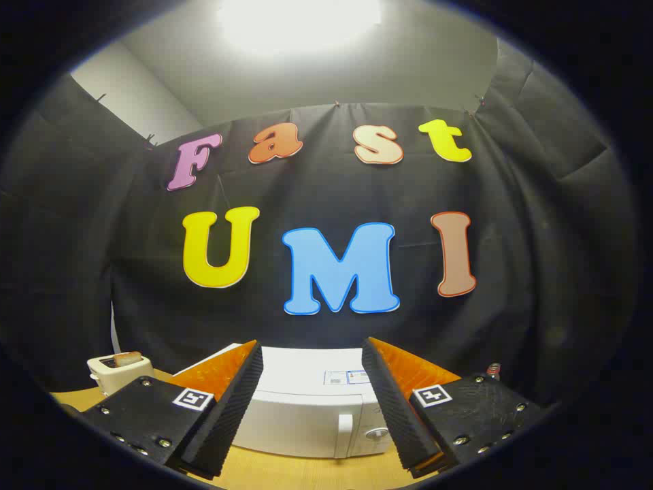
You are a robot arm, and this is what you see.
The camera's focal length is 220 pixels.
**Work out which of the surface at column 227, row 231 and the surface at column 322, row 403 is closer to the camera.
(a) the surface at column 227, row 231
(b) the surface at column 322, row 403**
b

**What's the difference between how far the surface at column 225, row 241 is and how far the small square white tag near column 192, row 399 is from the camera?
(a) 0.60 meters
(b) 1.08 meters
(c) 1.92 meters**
a

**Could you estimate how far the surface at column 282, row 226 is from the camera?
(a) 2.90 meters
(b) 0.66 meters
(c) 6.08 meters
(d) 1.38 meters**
b

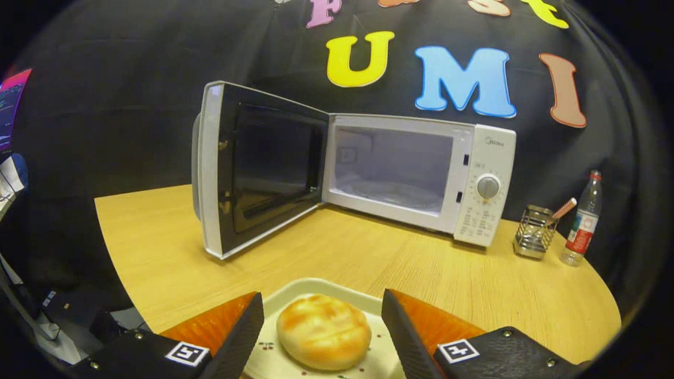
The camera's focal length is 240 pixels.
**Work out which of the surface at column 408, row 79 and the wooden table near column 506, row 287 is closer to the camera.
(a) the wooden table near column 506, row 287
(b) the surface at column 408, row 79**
a

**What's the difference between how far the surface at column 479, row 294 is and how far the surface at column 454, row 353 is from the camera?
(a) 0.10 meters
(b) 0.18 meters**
b

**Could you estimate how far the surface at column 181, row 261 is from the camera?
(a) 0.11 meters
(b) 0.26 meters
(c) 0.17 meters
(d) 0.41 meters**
b

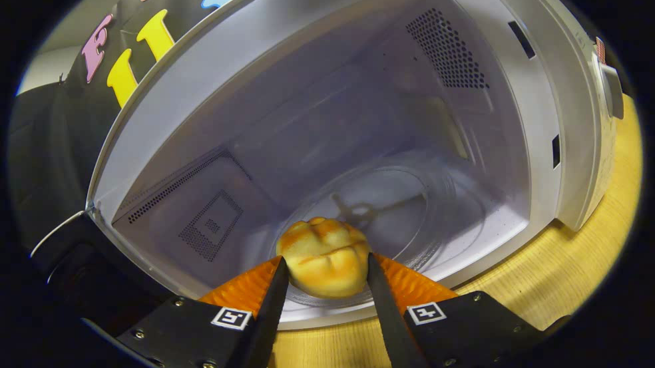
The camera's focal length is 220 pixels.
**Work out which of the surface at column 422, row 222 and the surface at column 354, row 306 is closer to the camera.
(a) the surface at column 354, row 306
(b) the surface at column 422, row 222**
a

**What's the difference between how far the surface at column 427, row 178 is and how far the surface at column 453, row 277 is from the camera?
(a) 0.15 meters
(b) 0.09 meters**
b

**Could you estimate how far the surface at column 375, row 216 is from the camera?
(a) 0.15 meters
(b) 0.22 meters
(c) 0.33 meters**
b

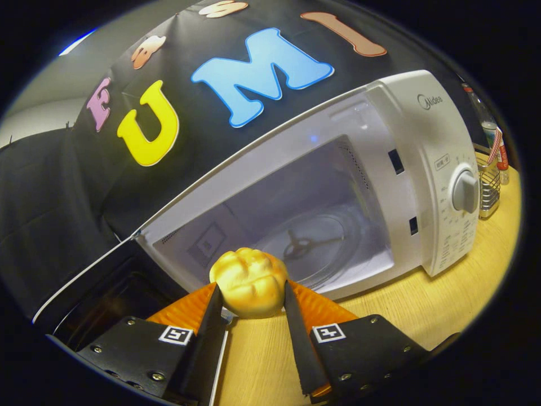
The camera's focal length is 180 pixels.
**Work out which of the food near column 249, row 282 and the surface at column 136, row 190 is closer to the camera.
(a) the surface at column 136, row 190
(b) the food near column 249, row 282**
b

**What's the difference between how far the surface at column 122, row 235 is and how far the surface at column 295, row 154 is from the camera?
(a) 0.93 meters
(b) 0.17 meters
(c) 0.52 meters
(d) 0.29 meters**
c

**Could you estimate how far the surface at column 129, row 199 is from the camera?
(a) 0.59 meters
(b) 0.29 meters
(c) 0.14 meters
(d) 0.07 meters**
a

